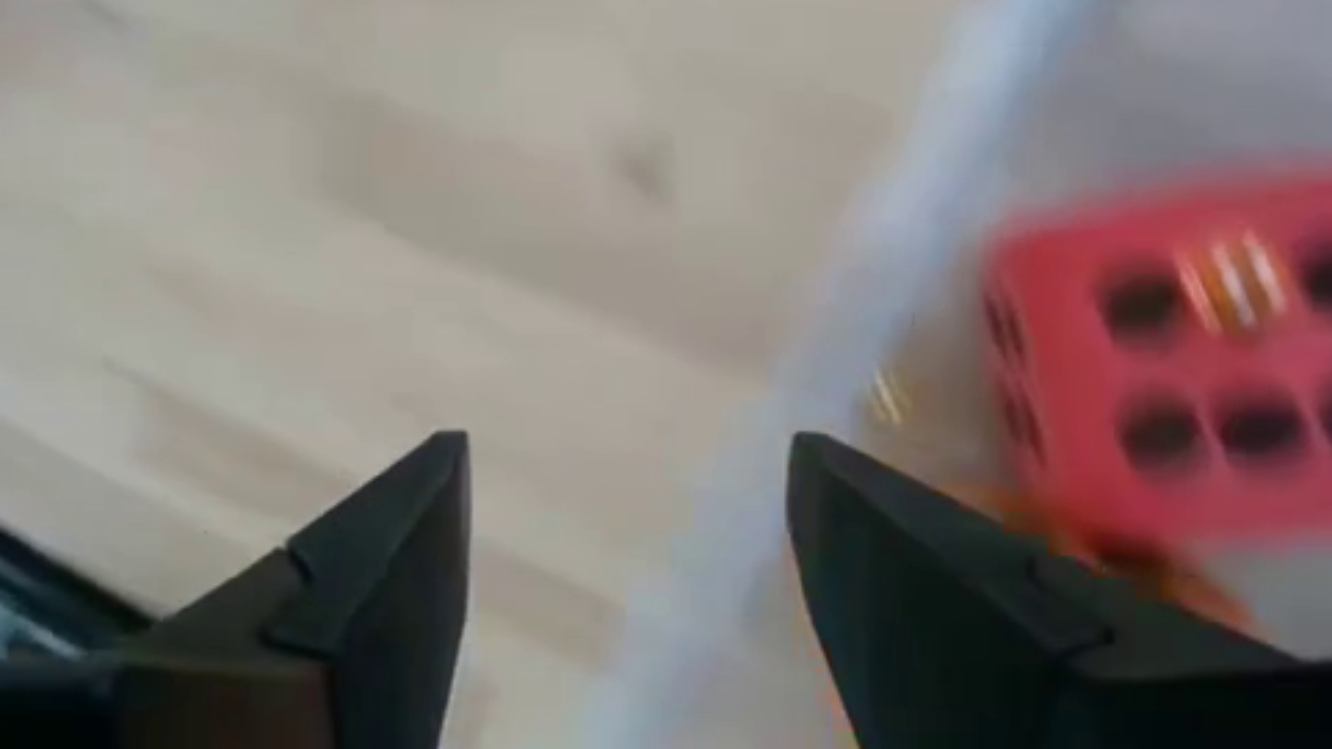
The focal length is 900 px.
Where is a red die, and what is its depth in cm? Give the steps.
Location: (1214, 319)
Edge pixels: (1206, 187), (1235, 537)
Apparent span = √((1235 - 1206)² + (537 - 187)²) = 351 px
Physical span ≈ 7.6 cm
Depth = focal length · physical span / apparent span = 900 · 7.6 / 351 = 19.5 cm
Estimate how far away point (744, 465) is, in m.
0.31
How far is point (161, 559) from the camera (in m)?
0.38
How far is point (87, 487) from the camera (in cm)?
38.8
